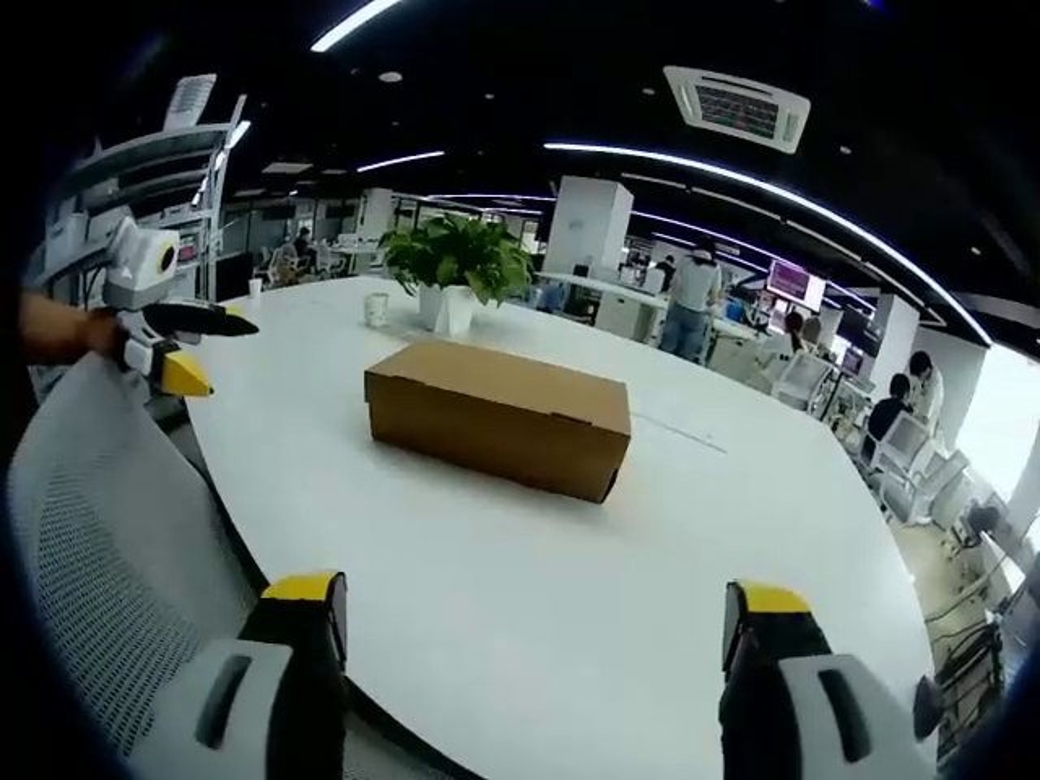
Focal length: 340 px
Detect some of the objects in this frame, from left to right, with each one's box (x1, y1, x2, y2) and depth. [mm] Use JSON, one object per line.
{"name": "white office chair", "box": [315, 244, 335, 275], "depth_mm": 4555}
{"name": "white mug", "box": [364, 292, 388, 328], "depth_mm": 780}
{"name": "brown cardboard box", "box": [366, 341, 630, 502], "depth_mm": 336}
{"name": "green potted plant", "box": [380, 214, 531, 336], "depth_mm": 664}
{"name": "white office chair", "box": [644, 268, 666, 296], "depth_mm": 4896}
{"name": "computer monitor", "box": [765, 260, 826, 312], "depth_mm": 2372}
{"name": "white office chair", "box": [770, 351, 834, 411], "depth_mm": 2114}

